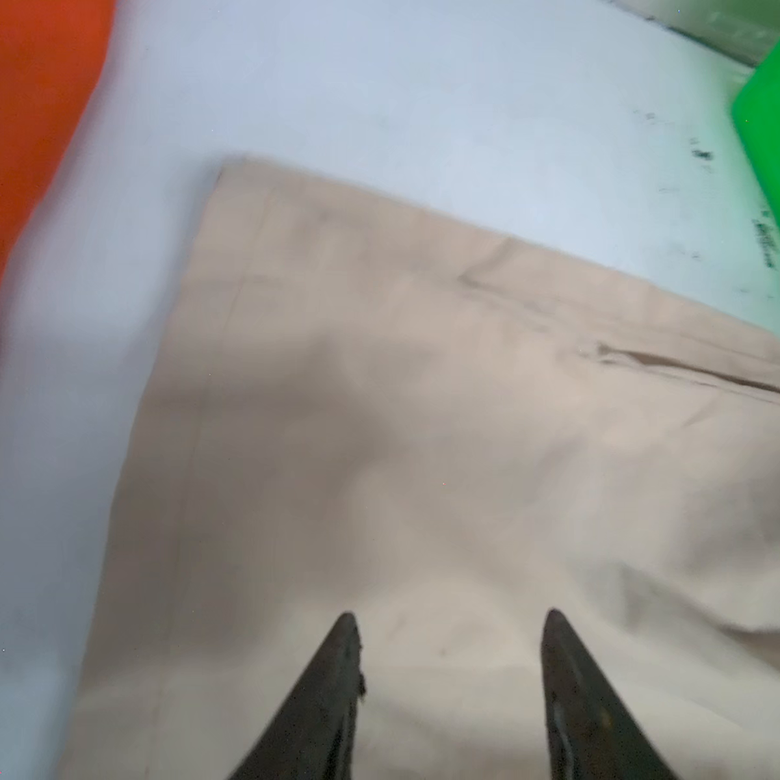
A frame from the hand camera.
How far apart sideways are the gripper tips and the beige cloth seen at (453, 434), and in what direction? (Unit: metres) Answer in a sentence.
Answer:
Lining my fingers up with the beige cloth takes a sideways move of 0.004 meters to the right.
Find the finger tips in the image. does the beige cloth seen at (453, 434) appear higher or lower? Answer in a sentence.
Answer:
The beige cloth seen at (453, 434) is higher in the image.
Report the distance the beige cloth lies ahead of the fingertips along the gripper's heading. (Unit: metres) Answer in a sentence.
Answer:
Only counting the approach direction, the beige cloth is forward of the fingertip plane by 0.105 meters.
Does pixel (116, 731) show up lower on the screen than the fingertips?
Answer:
Yes.
